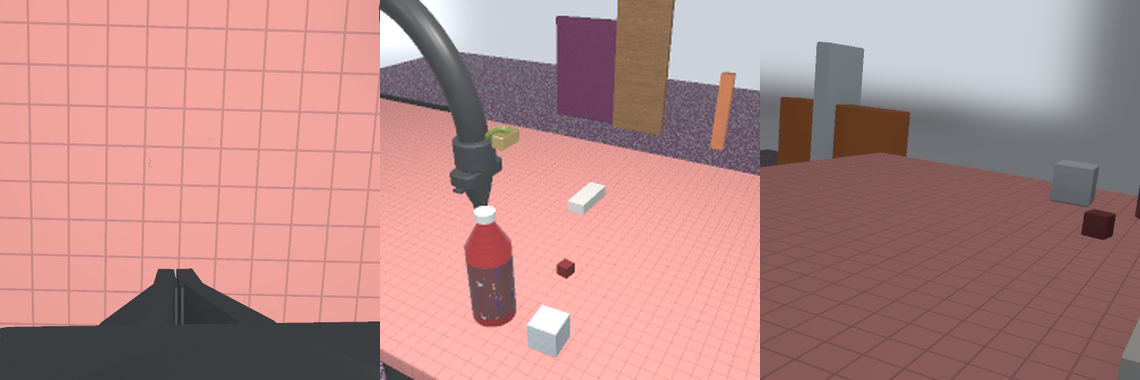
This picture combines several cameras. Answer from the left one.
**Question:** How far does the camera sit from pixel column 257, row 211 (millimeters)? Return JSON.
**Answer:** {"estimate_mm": 220}

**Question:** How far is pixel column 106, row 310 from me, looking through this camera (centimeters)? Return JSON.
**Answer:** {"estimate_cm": 21.9}

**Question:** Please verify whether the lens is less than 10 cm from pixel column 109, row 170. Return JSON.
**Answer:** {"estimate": false}

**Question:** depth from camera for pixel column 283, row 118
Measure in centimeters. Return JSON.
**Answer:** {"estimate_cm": 21.5}

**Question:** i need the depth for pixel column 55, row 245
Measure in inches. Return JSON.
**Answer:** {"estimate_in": 8.3}

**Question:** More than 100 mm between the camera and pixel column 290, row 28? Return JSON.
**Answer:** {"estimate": true}

